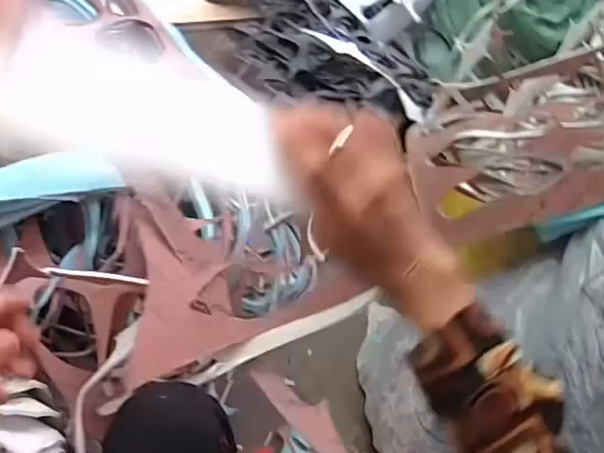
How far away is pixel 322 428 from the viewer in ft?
2.336

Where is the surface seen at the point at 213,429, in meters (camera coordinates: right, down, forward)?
(-0.068, 0.167, 0.441)

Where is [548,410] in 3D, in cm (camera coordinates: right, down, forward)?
(16.1, 10.5, 31.8)

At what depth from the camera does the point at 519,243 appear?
4.157 feet

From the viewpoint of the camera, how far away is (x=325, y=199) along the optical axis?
1.009 ft

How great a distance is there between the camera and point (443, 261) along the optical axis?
0.354 m

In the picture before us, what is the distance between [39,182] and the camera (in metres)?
0.512

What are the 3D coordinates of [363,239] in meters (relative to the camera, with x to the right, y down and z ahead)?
(0.035, 0.007, 0.322)

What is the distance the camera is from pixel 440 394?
0.342m

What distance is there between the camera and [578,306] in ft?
2.492

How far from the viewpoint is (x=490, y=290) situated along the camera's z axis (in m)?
0.993

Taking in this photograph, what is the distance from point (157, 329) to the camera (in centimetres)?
56.6
